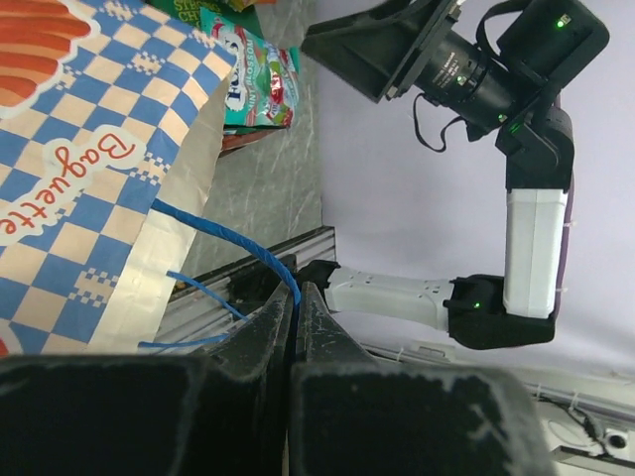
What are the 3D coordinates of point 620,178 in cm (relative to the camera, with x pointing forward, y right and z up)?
(67.0, 53.1, 10.8)

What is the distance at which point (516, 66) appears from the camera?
0.33 meters

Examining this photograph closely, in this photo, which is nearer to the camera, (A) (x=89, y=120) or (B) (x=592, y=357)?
(A) (x=89, y=120)

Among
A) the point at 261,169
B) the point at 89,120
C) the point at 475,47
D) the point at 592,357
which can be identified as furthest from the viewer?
the point at 592,357

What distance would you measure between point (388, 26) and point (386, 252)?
2.167ft

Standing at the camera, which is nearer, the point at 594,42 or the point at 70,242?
the point at 70,242

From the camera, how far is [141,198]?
171mm

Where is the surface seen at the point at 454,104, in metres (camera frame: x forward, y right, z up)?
(0.367, 0.132, 0.129)

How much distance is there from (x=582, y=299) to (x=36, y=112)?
34.98 inches

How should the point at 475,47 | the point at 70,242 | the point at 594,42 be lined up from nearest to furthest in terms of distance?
the point at 70,242 < the point at 594,42 < the point at 475,47

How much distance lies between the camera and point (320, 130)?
2.962 ft

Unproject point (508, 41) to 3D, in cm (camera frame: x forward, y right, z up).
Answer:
(33.2, 16.6, 17.3)

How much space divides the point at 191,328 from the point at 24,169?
450mm

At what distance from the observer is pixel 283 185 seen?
76.3 cm

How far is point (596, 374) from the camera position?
78.2 centimetres

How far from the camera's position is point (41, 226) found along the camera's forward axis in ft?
0.51

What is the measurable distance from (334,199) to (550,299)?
575mm

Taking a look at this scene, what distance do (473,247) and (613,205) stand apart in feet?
0.83

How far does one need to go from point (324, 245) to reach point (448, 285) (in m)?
0.42

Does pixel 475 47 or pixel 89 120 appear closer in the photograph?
pixel 89 120

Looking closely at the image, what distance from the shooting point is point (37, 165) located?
0.540 feet

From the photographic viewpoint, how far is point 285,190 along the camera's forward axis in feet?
2.52

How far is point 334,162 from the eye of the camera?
0.92 m
